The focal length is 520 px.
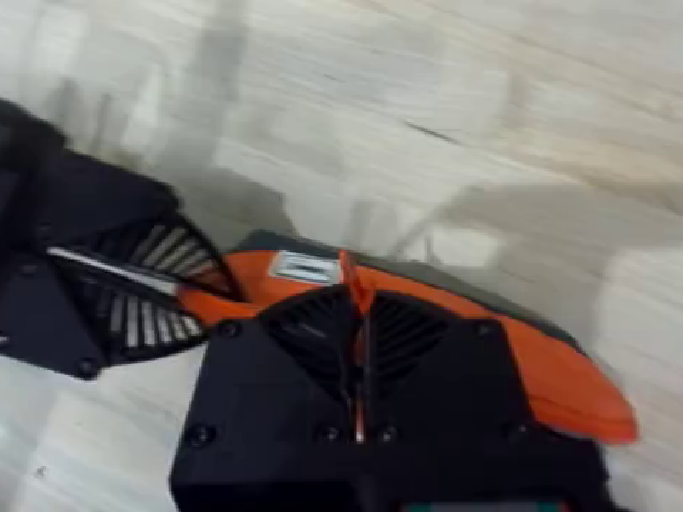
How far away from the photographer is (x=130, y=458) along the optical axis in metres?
0.361

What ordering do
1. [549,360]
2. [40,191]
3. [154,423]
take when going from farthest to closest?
1. [154,423]
2. [549,360]
3. [40,191]

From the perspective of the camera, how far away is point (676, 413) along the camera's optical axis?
279 millimetres

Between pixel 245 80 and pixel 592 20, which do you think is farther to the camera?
pixel 245 80

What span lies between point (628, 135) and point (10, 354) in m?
0.312

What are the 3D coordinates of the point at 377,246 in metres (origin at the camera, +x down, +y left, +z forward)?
(-0.006, -0.022, 0.313)

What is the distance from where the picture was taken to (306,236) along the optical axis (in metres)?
0.323

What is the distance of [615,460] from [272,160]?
265mm

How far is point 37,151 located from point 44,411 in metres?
0.250

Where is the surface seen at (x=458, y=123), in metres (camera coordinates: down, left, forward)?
(-0.077, -0.068, 0.299)

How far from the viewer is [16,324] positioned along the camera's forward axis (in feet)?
0.675

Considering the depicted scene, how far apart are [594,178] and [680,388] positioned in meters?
0.123

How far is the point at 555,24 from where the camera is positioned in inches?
11.19

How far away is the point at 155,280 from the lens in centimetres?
24.0

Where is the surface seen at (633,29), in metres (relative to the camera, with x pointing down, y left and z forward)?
(-0.123, -0.158, 0.275)

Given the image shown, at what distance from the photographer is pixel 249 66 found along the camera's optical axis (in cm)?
32.8

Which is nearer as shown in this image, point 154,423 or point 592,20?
point 592,20

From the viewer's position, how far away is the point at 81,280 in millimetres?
215

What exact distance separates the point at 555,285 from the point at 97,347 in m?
0.233

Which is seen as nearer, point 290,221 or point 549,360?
point 549,360

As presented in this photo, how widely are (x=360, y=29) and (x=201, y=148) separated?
12.5cm

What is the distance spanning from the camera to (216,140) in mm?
334

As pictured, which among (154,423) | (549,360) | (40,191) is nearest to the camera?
(40,191)
